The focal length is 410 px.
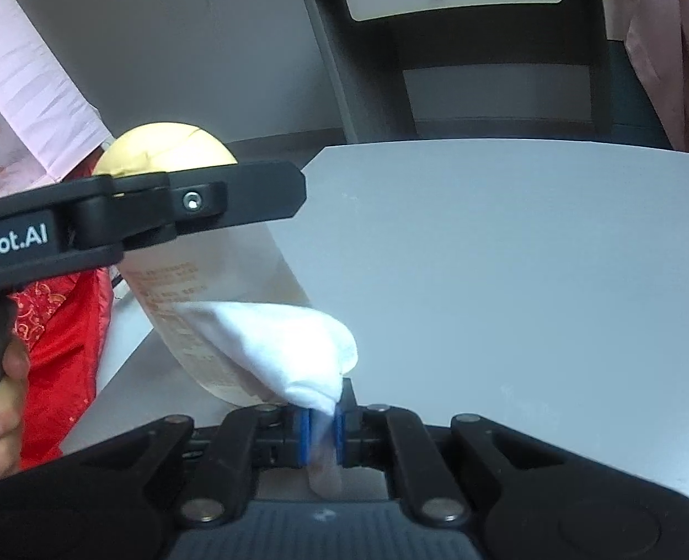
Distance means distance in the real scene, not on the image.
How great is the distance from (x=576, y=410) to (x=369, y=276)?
143 millimetres

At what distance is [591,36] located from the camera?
861 millimetres

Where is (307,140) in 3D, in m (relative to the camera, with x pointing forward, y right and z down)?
(1.936, -0.177, -0.687)

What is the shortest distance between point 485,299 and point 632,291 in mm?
84

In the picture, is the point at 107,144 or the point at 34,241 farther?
the point at 107,144

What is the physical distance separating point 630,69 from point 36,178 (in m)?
1.209

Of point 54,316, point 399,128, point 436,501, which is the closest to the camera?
point 436,501

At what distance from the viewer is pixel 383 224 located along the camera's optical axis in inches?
11.31

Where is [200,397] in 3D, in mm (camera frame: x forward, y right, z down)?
(202, -76, 62)

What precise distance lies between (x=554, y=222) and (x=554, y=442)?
154mm

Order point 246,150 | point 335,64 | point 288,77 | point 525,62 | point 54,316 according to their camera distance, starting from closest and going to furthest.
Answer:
point 54,316 < point 335,64 < point 525,62 < point 288,77 < point 246,150

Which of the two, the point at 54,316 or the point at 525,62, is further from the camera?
the point at 525,62

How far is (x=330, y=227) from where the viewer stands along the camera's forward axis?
30.3 cm

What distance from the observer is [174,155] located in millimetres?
125

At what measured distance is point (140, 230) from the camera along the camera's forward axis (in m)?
0.087

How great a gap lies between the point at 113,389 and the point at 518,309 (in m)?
0.240

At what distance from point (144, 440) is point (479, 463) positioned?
0.221ft

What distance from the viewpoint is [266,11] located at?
4.930 feet

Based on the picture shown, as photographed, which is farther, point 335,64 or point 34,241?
point 335,64

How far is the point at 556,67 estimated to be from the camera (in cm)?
119.6

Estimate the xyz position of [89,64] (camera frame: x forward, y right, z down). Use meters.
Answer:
(1.950, -1.581, -1.381)

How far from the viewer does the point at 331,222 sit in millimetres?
309

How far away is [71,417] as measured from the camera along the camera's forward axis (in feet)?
1.791
